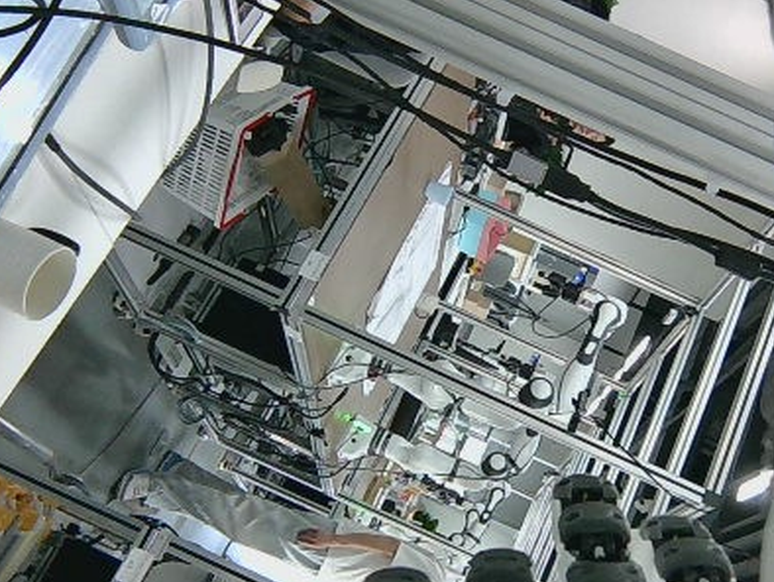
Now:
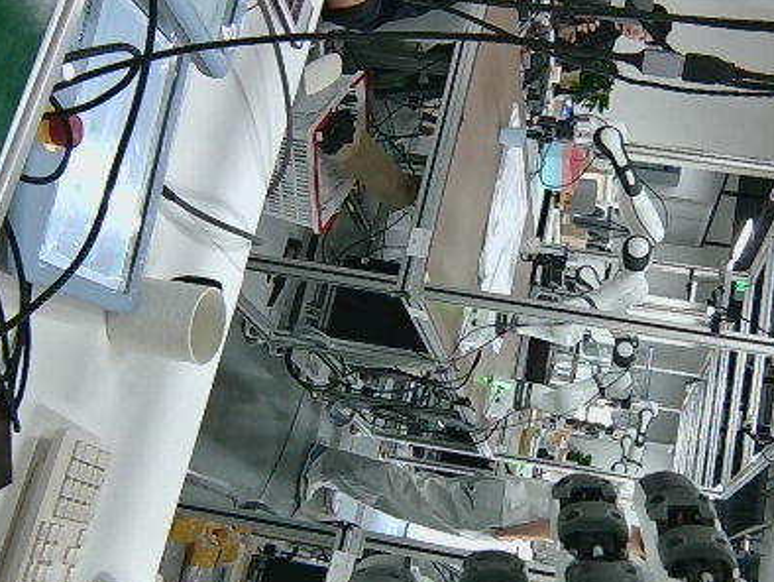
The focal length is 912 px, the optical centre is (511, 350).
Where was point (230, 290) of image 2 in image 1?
[92, 256]
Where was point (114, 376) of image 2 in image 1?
out of view
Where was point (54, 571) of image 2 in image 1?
out of view
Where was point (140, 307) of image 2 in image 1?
out of view
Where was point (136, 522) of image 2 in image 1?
out of view
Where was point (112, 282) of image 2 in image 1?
out of view
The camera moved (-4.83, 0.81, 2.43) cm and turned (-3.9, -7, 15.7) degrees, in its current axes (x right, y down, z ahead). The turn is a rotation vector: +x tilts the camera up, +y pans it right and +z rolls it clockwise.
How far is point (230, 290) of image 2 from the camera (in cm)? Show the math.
In image 1: (92, 256)
Lens distortion: small
With the camera's turn undone = (92, 256) rotated by (3.9, 7, -15.7) degrees = (200, 297)
Parallax in x = 200 − 230 = -30 px
Pixels from centre = 200 − 511 = -311 px
Depth = (focal length × move right − pixels from centre × move ahead) ÷ parallax = (912 × (-4.83) − (-311) × 2.43) ÷ (-30) = (-4404.96 − (-755.73)) ÷ (-30) = -3649.23 ÷ (-30) = 121.6 cm
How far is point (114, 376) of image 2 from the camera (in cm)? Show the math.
In image 1: out of view, so can't triangulate
Depth ≈ 97.7 cm
